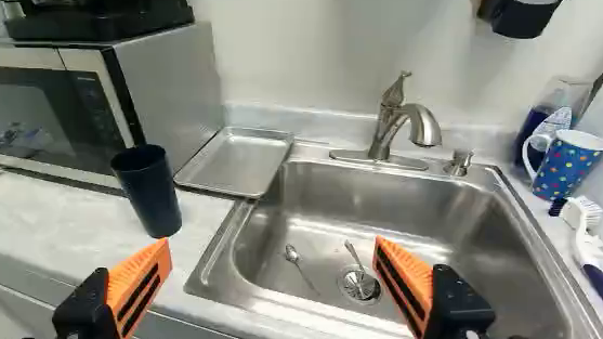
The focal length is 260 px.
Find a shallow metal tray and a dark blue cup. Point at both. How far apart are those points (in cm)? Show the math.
Shallow metal tray: at (236, 163), depth ≈ 72.3 cm
Dark blue cup: at (148, 190), depth ≈ 43.5 cm
Difference across the image ≈ 13.1 cm
Depth difference = 72.3 - 43.5 = 28.8 cm
Straight-line distance = √(difference across the image² + depth difference²) = √(13.1² + 28.8²) = 31.6 cm
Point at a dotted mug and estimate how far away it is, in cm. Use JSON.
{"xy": [566, 165], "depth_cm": 51.6}
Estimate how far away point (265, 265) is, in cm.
67.8
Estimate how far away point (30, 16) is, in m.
0.46
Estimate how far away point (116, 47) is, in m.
0.41
